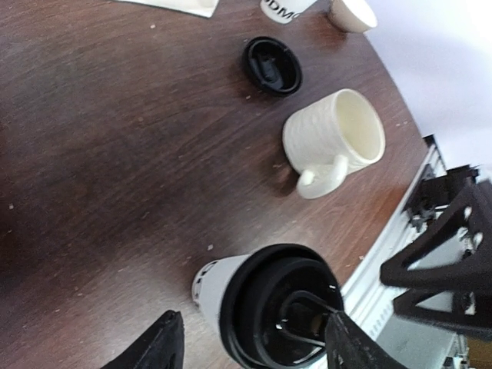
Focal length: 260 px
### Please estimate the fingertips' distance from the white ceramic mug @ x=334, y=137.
Approximately 20.6 cm.

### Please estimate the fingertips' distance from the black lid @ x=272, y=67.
Approximately 32.2 cm.

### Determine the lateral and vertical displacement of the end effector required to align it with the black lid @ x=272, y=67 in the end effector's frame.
2.2 cm right and 10.8 cm up.

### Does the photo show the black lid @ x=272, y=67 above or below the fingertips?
Above.

